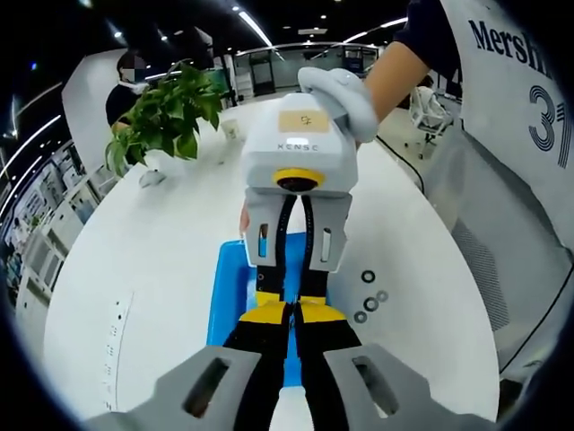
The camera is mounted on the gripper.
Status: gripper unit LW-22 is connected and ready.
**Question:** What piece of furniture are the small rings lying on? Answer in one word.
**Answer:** Table

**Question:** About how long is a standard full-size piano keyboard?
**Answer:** A standard 88-key piano keyboard is about 1.2 metres long.

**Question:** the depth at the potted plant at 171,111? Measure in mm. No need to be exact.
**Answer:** 320 mm

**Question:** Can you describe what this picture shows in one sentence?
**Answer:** A hand-held gripper device is held over a white table with a blue tray, some small rings and a leafy green plant, in a large indoor room.

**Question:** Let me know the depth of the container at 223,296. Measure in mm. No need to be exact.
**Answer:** 193 mm

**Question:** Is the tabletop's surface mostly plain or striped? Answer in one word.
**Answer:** Plain

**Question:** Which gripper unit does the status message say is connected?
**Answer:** The connected gripper unit is LW-22.

